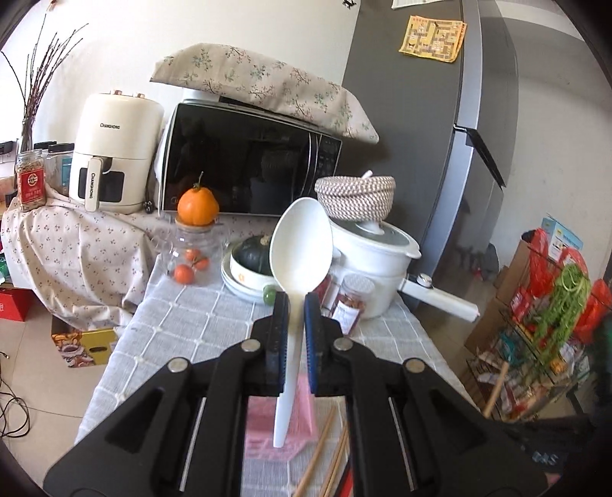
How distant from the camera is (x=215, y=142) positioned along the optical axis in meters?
0.458

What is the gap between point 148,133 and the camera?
0.442m

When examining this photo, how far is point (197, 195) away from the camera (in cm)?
39.7

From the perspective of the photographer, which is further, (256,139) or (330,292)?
(256,139)

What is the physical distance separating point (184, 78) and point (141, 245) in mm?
368

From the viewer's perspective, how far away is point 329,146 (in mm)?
601

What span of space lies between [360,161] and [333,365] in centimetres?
81.6

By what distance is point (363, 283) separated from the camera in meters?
0.385

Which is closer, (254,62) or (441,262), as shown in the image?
(254,62)

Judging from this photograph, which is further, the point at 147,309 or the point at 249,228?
the point at 249,228

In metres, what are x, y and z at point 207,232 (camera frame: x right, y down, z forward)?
(-0.174, -0.017, 0.447)

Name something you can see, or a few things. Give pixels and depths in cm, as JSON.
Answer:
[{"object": "microwave", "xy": [245, 172], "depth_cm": 53.0}, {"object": "white pot", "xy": [373, 268], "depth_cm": 41.4}, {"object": "white spoon", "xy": [300, 249], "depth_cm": 14.2}]

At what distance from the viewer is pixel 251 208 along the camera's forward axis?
1.908 ft

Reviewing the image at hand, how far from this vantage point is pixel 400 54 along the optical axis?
57.6 centimetres

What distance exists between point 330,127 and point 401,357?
1.830 feet

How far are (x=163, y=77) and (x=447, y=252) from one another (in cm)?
79.5

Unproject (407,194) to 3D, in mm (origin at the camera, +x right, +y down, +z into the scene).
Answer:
(335, -138, 641)

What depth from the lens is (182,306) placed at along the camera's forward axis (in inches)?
14.93
